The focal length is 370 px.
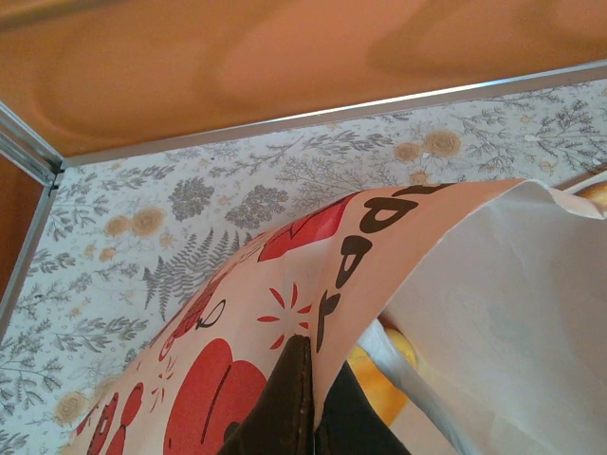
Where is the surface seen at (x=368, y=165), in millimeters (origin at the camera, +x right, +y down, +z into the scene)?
(73, -70, 423)

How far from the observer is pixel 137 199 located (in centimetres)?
46.4

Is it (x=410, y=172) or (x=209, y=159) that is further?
(x=209, y=159)

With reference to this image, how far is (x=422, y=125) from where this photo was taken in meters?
0.437

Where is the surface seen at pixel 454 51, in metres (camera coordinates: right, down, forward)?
(0.181, -0.210, 0.439)

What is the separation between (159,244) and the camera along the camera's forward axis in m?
0.424

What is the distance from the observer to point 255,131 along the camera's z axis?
0.489m

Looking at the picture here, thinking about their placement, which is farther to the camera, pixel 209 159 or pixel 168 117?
pixel 168 117

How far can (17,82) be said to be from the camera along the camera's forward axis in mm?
452

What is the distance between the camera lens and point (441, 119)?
1.428 ft

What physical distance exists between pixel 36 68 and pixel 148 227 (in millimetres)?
233

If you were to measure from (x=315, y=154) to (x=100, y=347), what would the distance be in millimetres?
313

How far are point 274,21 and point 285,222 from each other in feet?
0.724

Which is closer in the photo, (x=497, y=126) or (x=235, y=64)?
(x=497, y=126)

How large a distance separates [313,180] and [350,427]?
1.250ft

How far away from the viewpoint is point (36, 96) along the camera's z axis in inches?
18.47

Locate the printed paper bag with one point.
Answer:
(314, 275)

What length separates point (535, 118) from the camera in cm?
41.0
